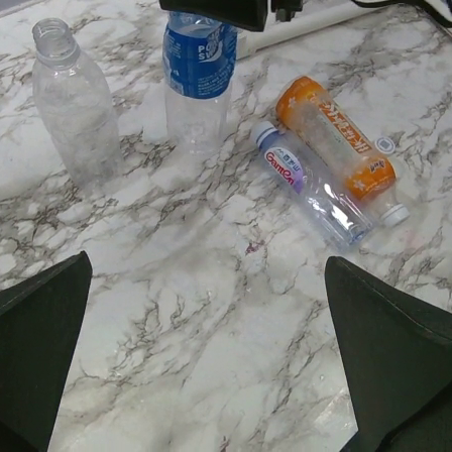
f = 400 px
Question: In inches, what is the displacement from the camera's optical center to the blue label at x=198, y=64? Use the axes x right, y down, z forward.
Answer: (-0.9, -4.8, 12.6)

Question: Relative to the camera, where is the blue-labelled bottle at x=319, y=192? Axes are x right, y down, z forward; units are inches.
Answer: (4.5, -1.1, 19.0)

